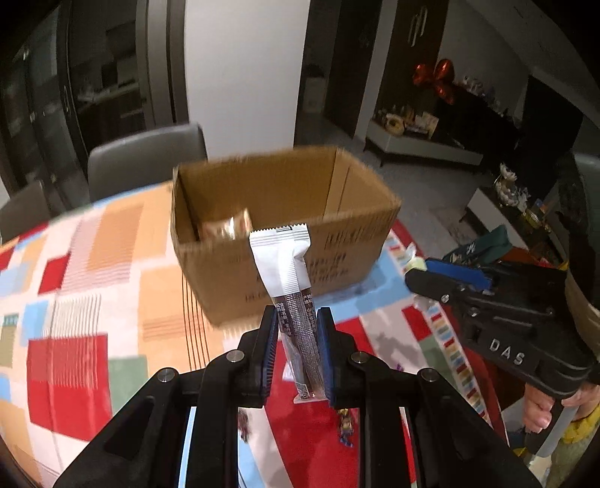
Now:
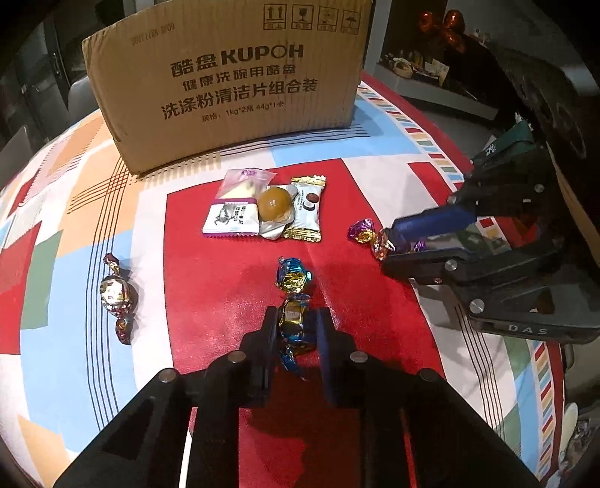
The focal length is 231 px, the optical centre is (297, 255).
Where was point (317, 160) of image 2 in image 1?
[343, 320]
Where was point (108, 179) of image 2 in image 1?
[181, 317]
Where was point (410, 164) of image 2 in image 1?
[403, 311]
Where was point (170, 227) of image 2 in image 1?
hidden
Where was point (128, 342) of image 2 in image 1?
[247, 442]
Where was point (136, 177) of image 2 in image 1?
[213, 326]
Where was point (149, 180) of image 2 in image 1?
[226, 331]
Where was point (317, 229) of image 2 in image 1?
hidden
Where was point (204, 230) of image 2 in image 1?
[285, 378]
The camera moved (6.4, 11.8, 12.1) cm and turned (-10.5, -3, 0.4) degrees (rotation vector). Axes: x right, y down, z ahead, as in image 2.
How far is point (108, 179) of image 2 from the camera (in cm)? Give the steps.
In image 1: (181, 317)
Lens distortion: too large to triangulate
Depth ≈ 18.1 cm
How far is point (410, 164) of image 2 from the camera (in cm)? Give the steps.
In image 1: (403, 311)
Lens distortion: too large to triangulate
Depth ≈ 20.5 cm
